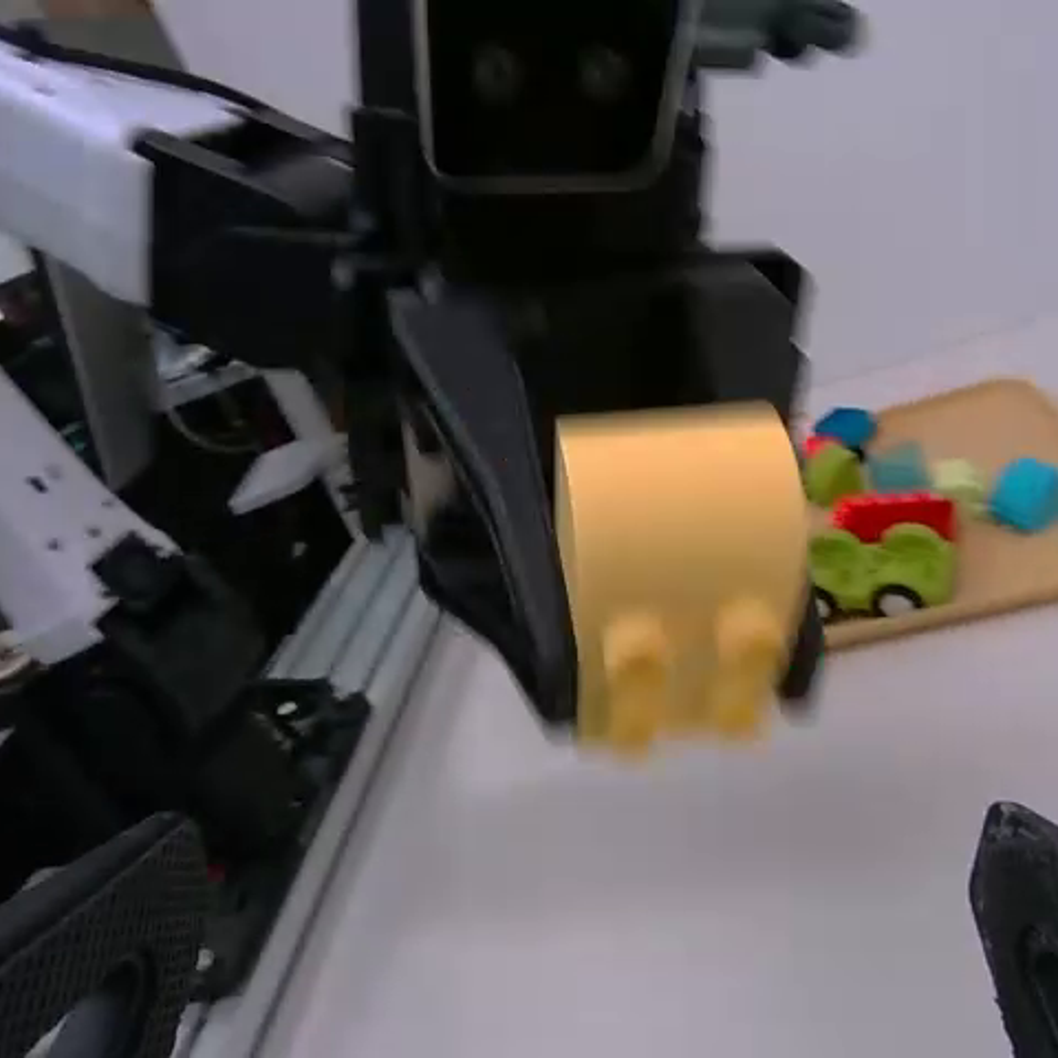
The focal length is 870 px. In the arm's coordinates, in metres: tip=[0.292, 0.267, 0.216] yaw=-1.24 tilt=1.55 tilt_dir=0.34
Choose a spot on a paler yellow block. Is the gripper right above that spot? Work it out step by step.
Paler yellow block: pixel (682, 508)
Going straight down, the gripper lands: below the image
Error right in the image ≈ 0.021 m
Error up in the image ≈ 0.035 m
Image right, in the arm's axes = (cos(yaw), sin(yaw)) = (cos(-1.24), sin(-1.24)) = (0.325, -0.946)
Image up, in the arm's axes = (-sin(yaw), cos(yaw)) = (0.946, 0.325)
Move = error right × image right + error up × image up = 0.021 × (0.325, -0.946) + 0.035 × (0.946, 0.325) = (0.040, -0.008) m
New position = tip + move = (0.292, 0.267) + (0.040, -0.008) = (0.332, 0.259) m
Distance to move = √(0.040² + (-0.008)²) = 0.041 m
Lined up (within 0.02 m)? 0.041 ≥ 0.02, so no
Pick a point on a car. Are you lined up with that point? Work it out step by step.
Car: pixel (898, 574)
Going straight down, the gripper lands: below the image
Error right in the image ≈ 0.107 m
Error up in the image ≈ 0.355 m
Image right, in the arm's axes = (cos(yaw), sin(yaw)) = (cos(-1.24), sin(-1.24)) = (0.325, -0.946)
Image up, in the arm's axes = (-sin(yaw), cos(yaw)) = (0.946, 0.325)
Move = error right × image right + error up × image up = 0.107 × (0.325, -0.946) + 0.355 × (0.946, 0.325) = (0.371, 0.014) m
New position = tip + move = (0.292, 0.267) + (0.371, 0.014) = (0.663, 0.281) m
Distance to move = √(0.371² + 0.014²) = 0.371 m
Lined up (within 0.02 m)? 0.371 ≥ 0.02, so no
